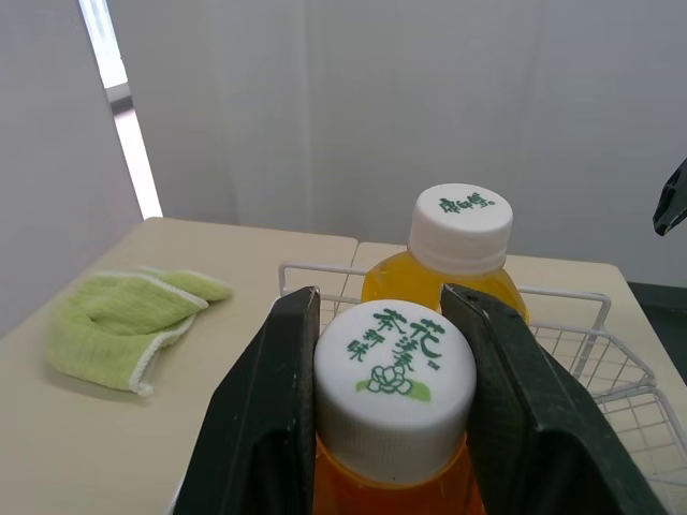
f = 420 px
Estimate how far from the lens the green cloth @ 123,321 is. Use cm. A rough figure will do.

About 45cm from the camera.

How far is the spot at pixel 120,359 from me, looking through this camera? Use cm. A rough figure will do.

Somewhere near 42cm.

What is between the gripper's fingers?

A bottle with a white cap

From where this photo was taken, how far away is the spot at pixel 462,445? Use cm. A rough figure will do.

8cm, roughly.

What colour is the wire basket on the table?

The wire basket is white.

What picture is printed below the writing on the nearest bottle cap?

A green flower with leaves

